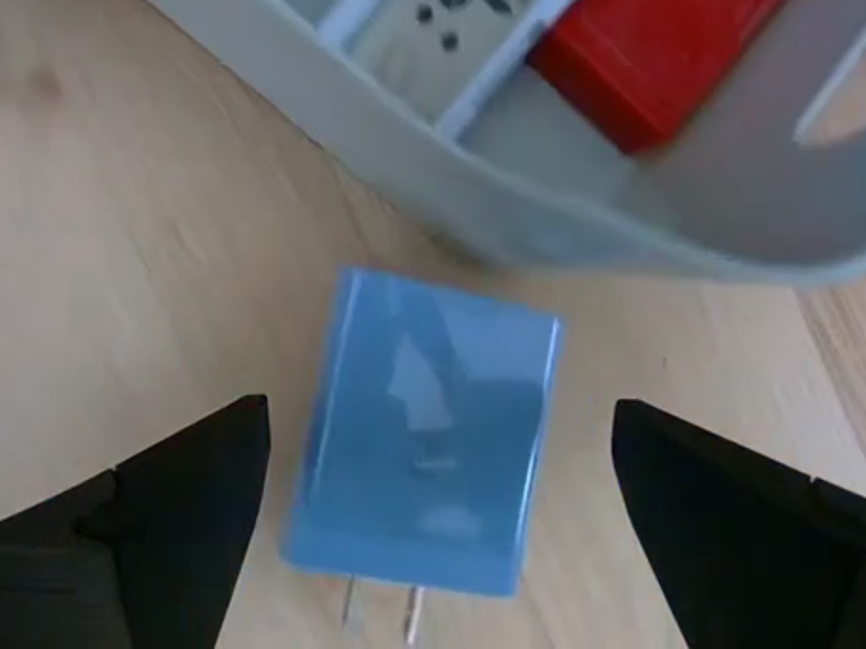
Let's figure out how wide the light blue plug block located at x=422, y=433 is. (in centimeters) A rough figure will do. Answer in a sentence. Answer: A gripper closing on the light blue plug block located at x=422, y=433 needs an opening of about 4 cm.
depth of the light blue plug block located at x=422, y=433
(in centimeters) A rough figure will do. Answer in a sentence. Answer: In camera coordinates, the light blue plug block located at x=422, y=433 has a depth of 11 cm.
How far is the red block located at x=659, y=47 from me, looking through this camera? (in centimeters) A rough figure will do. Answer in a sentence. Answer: Along the camera's viewing axis, the red block located at x=659, y=47 is 13 cm out.
